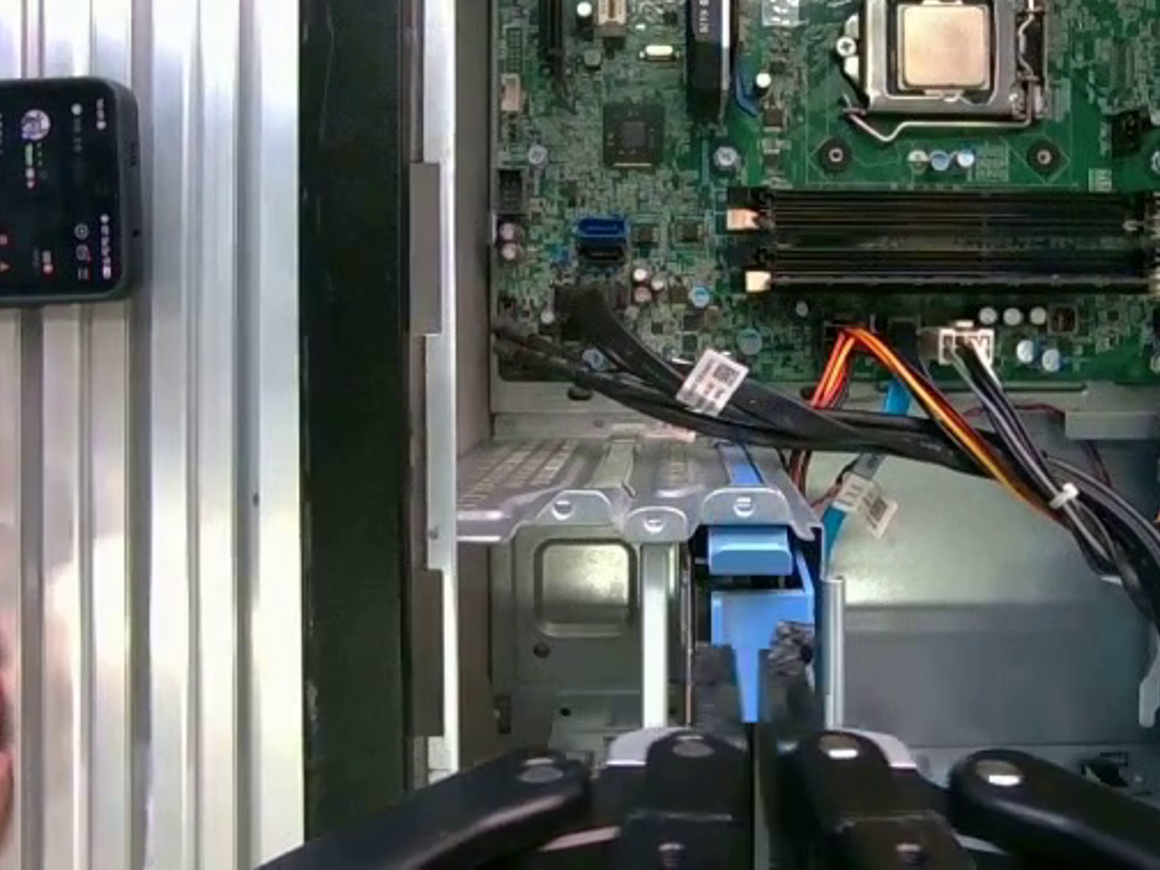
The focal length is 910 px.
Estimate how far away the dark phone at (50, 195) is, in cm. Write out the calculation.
True size ≈ 7.9 cm
Edge pixels: (50, 79), (50, 302)
Apparent size = 302 - 79 = 223 px
Depth = focal length · true size / apparent size = 910 · 7.9 / 223 = 32.2 cm
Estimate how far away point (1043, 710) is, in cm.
34.4
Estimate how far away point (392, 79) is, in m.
0.162
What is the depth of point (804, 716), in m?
0.127
